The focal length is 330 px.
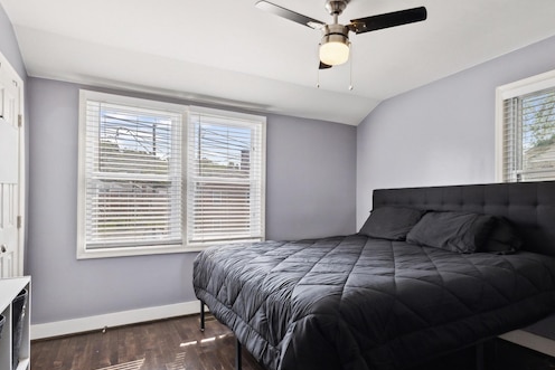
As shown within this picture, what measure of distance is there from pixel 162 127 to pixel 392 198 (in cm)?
268

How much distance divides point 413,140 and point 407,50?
1195 mm

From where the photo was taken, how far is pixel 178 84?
11.4 feet

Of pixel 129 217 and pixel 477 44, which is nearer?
pixel 477 44

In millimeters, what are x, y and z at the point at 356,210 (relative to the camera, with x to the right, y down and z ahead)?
(1141, 377, 4681)

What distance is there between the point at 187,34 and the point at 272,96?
1.30 metres

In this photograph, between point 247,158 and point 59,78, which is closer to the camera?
point 59,78

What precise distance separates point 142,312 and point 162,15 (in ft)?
8.76

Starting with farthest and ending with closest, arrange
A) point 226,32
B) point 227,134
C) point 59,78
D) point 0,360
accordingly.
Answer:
point 227,134 > point 59,78 > point 226,32 > point 0,360

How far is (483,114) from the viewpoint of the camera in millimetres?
3011

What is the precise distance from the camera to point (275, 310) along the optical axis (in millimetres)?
1576

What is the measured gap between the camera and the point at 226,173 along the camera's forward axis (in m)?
3.90

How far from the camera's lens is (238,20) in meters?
2.51

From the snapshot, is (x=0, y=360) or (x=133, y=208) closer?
(x=0, y=360)

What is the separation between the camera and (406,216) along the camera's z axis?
3340mm

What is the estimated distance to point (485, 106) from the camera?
9.85ft

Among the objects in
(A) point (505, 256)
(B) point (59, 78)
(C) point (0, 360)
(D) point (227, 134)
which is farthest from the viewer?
(D) point (227, 134)

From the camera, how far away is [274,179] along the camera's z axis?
4.14 metres

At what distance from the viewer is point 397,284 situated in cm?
160

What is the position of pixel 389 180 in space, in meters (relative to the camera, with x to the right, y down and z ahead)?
(1.42, -0.05, 4.09)

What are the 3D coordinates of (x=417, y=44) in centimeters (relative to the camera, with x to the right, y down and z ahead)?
(117, -116, 273)

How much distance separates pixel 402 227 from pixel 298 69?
189 cm

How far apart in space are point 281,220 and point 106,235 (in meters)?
1.89
